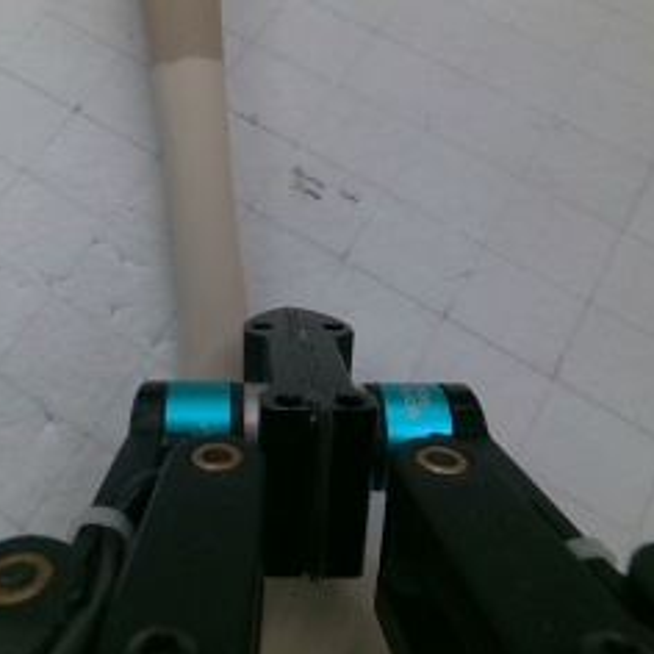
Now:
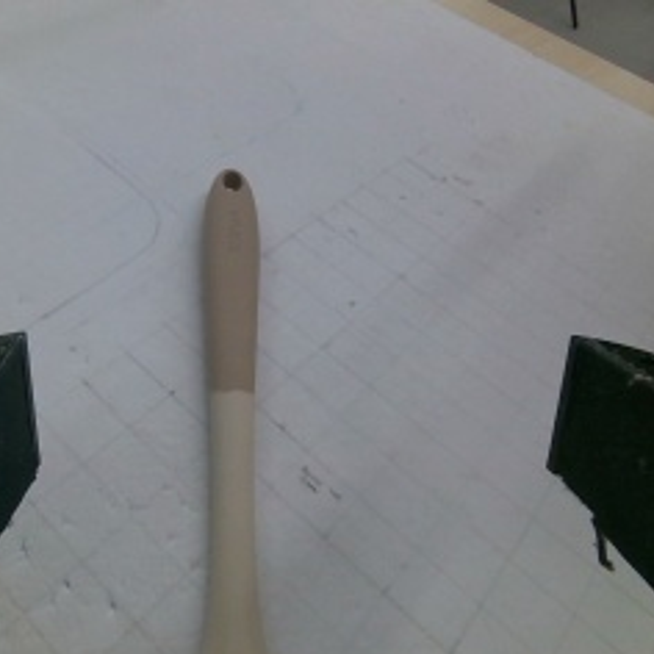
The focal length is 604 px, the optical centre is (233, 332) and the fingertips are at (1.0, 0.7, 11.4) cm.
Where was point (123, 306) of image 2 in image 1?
out of view
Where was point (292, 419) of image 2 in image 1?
[267, 107]
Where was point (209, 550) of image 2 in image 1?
[175, 309]
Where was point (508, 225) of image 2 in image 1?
out of view
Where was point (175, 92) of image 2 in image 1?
out of view
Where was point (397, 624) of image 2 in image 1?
[470, 354]
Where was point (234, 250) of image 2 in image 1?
out of view
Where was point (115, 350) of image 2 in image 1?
out of view
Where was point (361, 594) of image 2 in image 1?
[411, 325]
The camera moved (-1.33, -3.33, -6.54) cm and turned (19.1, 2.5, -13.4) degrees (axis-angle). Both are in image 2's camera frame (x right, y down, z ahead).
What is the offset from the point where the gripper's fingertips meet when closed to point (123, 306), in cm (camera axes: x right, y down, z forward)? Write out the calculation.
In image 1: out of view, so can't triangulate
Estimated depth ≈ 23.3 cm
Right of the camera = (x - centre x) × depth / focal length = (123 - 233) × 23.3 / 604 = -4.2 cm
Down from the camera = (y - centre y) × depth / focal length = (306 - 332) × 23.3 / 604 = -1.0 cm
Offset = (right, down, depth) - fingertips = (-4.2, -1.0, 23.3) - (1.0, 0.7, 11.4) = (-5.2, -1.7, 11.9) cm
Between the fingers? no
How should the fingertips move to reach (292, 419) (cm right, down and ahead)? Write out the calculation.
In image 1: (267, 107)
Lens distortion: small
Without the rotation = (267, 107) rotated by (-19.1, -2.5, 13.4) degrees = (265, 326)
Shift in y = 326 - 419 = -93 px
Pixels from centre = 326 - 332 = -6 px
Depth = (focal length × move down - pixels from centre × move ahead) / shift = (604 × (-3.33) - (-6) × (-6.54)) / (-93) = (-2011.32 - 39.24) / (-93) = -2050.56 / (-93) = 22.0 cm
Right of the camera = (x - centre x) × depth / focal length = (292 - 233) × 22.0 / 604 = 2.1 cm
Down from the camera = (y - centre y) × depth / focal length = (419 - 332) × 22.0 / 604 = 3.2 cm
Offset = (right, down, depth) - fingertips = (2.1, 3.2, 22.0) - (1.0, 0.7, 11.4) = (1.1, 2.5, 10.6) cm
Between the fingers? no
